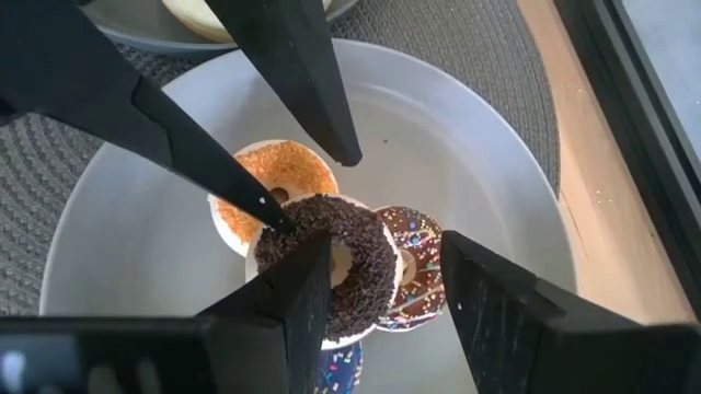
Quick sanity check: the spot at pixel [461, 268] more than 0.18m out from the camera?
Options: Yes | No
No
